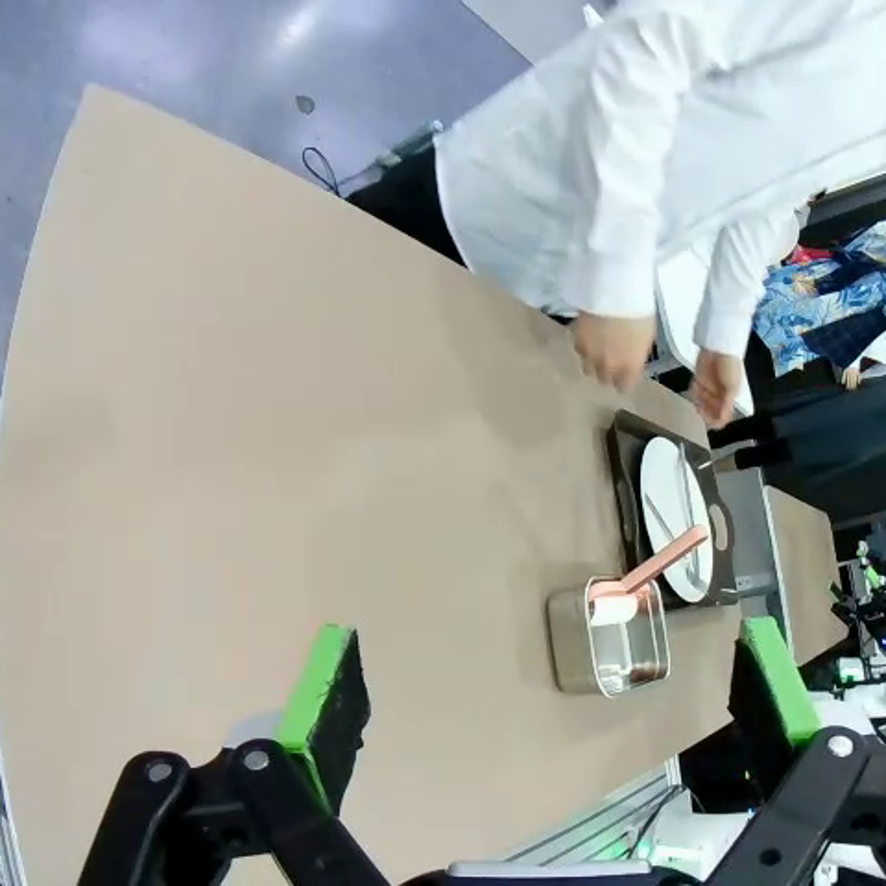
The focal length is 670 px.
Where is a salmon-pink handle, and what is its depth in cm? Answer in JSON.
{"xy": [698, 534], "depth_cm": 67.6}
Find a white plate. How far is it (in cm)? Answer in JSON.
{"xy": [661, 471], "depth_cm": 100.4}
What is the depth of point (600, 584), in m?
0.676
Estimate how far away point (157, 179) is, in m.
0.407
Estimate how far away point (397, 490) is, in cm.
54.8
